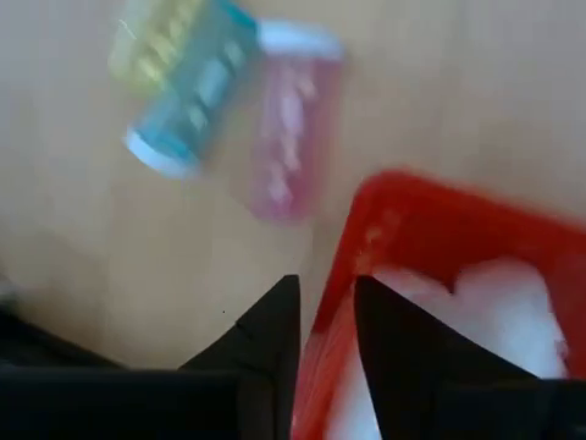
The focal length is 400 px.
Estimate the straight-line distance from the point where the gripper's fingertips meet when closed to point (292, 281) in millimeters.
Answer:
13

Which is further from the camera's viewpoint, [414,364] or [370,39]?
[370,39]

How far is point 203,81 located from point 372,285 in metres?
0.102

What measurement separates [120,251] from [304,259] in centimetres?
9.1

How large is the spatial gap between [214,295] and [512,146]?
5.41 inches

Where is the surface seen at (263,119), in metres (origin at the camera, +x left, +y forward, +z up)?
(0.012, 0.158, 0.040)

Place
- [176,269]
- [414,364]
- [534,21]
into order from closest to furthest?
[414,364]
[534,21]
[176,269]

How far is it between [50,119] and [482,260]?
19.4 centimetres

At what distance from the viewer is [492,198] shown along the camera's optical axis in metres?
0.147

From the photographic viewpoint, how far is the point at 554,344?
0.428ft

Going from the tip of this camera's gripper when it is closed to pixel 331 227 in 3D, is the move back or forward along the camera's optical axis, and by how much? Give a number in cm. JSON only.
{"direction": "forward", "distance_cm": 5.4}

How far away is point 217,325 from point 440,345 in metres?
0.138

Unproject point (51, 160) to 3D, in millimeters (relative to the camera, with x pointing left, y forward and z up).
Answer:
(114, 184, 28)

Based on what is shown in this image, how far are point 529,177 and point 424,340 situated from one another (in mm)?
103

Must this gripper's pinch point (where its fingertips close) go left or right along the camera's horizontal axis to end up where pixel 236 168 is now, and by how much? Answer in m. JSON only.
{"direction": "left", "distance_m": 0.032}

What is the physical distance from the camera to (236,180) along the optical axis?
16.7cm

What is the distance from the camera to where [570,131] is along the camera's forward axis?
5.36 inches

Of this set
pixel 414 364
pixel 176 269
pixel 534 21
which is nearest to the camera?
pixel 414 364

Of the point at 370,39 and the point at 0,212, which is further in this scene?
the point at 0,212

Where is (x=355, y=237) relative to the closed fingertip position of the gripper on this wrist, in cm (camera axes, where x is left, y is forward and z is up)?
(-1.7, 5.1, 1.3)

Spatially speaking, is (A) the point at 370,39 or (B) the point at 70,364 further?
(B) the point at 70,364

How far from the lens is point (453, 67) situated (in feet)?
0.455

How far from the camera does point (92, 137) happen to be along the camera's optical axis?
176 mm

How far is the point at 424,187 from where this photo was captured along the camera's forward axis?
0.497ft

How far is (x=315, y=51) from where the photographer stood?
5.70 inches

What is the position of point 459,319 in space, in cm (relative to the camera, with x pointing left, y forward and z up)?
(-5.5, 13.1, -3.3)

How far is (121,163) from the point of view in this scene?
6.94 inches
